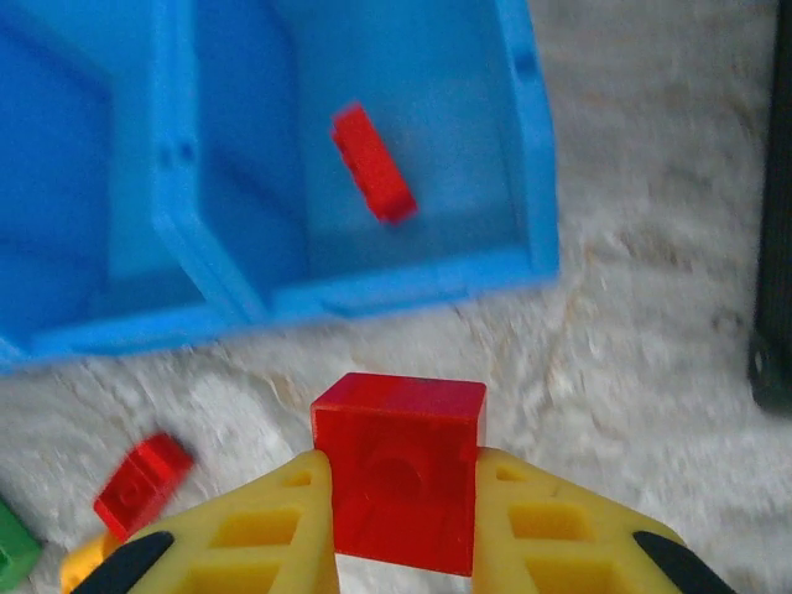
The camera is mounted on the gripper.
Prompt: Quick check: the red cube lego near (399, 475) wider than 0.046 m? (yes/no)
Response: no

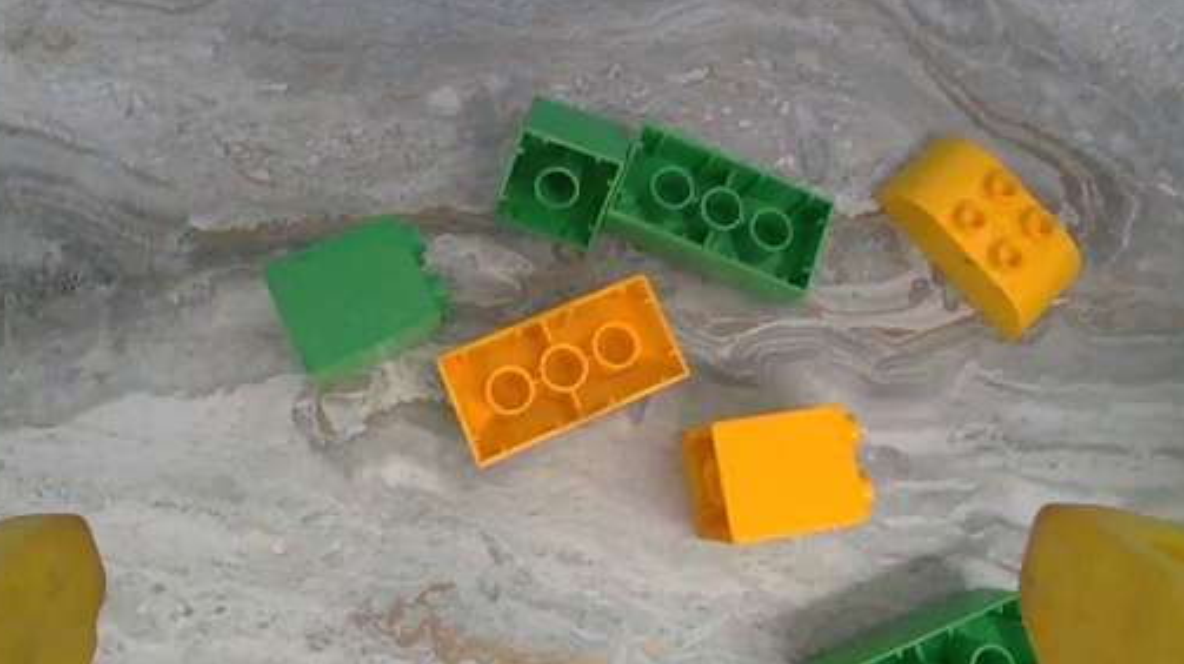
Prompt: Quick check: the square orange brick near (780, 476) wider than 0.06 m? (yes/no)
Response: no

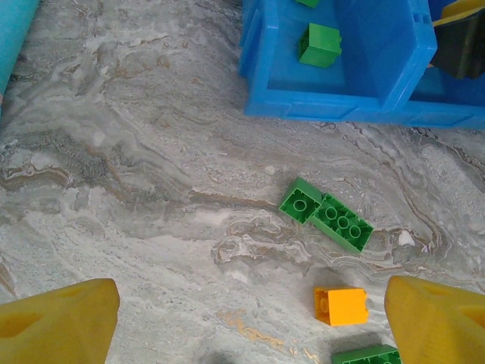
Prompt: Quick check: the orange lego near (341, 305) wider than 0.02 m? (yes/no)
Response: yes

